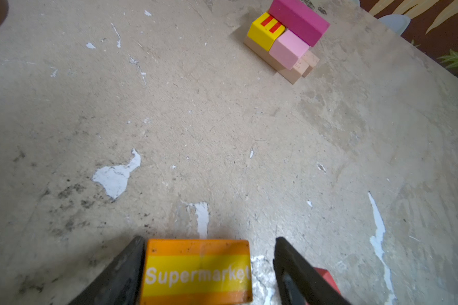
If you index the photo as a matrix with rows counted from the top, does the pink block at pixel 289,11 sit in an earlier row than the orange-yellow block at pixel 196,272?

Yes

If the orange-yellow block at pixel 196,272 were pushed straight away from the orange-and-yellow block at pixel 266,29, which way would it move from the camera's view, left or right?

Left

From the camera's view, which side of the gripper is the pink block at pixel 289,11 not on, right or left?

Left

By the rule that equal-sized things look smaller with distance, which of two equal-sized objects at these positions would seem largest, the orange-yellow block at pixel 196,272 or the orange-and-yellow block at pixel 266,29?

The orange-yellow block

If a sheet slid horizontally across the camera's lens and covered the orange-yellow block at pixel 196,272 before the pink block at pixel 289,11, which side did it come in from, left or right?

Left

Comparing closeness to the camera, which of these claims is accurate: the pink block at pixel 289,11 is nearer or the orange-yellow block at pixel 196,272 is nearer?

The orange-yellow block is nearer

